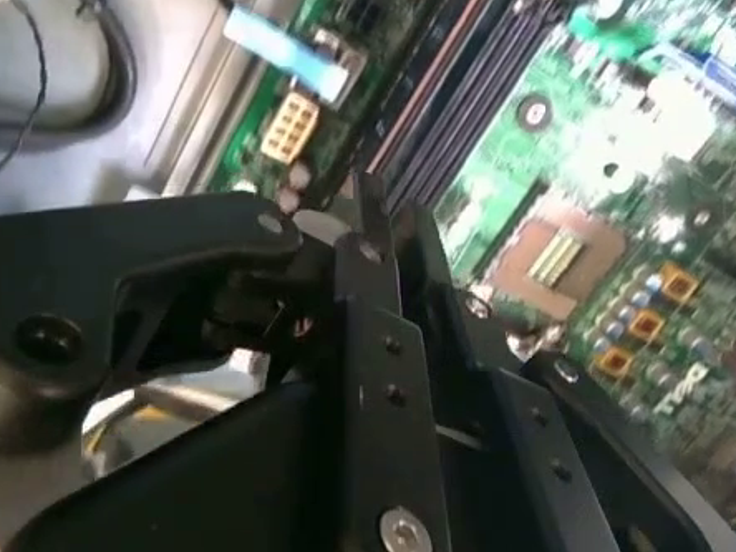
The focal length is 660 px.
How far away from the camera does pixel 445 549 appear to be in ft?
0.21

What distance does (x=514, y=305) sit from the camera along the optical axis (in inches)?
9.39

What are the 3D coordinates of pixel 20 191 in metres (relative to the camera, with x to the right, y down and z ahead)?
(-0.117, -0.029, 0.217)

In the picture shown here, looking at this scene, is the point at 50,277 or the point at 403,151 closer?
the point at 50,277

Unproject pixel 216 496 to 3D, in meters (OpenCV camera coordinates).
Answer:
(-0.015, 0.022, 0.068)

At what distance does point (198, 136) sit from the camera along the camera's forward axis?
0.21 metres

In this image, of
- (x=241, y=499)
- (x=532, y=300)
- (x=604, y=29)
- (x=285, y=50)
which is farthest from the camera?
(x=532, y=300)

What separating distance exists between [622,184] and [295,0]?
12.3cm

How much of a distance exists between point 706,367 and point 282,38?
20.7cm

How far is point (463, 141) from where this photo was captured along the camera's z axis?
0.20m

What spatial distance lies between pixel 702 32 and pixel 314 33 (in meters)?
0.12

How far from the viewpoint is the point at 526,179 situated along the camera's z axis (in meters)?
0.22

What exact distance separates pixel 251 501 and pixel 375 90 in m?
0.15

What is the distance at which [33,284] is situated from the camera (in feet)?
0.24

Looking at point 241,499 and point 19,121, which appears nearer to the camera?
point 241,499

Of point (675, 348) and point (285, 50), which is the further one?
point (675, 348)

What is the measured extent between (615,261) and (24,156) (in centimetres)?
20.6

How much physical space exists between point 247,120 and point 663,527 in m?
0.16

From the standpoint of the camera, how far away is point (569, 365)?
121 mm

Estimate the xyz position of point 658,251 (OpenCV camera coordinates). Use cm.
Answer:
(10.4, -0.9, 23.5)

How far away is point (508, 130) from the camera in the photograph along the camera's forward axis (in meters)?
0.21

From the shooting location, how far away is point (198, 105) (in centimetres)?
20.9

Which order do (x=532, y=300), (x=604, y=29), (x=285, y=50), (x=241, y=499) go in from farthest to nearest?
(x=532, y=300), (x=604, y=29), (x=285, y=50), (x=241, y=499)
